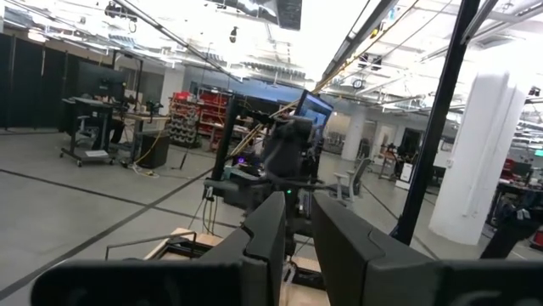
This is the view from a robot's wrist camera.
### Could you tell me how far apart the point at (277, 89) and the point at (485, 95) really are?
approximately 334 cm

### Looking at this photo, what's the depth of the point at (277, 89)?
approximately 546 cm

### How far into the scene is the point at (97, 42), counting from the camera?
approximately 517 cm

### What distance is the point at (472, 161) from the camera at?
approximately 354 cm

